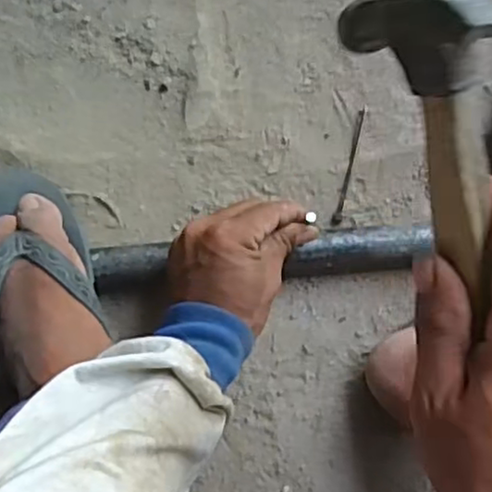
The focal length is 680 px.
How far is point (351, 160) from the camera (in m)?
0.551
